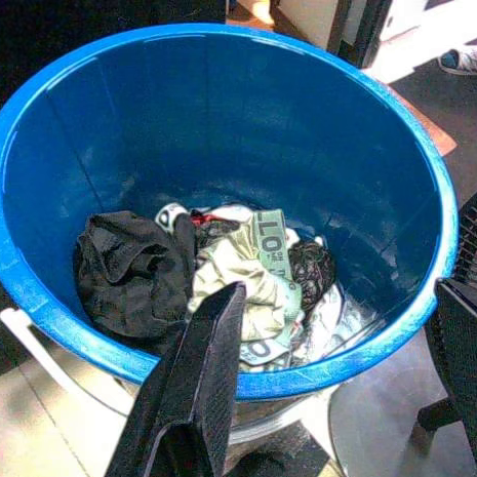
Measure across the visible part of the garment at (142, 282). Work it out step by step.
True size ~ 9.7 cm
Edge pixels: (75, 273), (191, 289)
Apparent size = sqrt((191 - 75)**2 + (289 - 273)**2) = 117 px
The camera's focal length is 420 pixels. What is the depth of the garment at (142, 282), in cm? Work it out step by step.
Distance = focal length * true size / apparent size = 420 * 9.7 / 117 = 34.8 cm
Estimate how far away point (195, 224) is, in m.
0.48
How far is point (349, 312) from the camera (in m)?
0.46
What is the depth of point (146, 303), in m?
0.34
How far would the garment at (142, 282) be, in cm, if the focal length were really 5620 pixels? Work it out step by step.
Distance = focal length * true size / apparent size = 5620 * 9.7 / 117 = 465.9 cm
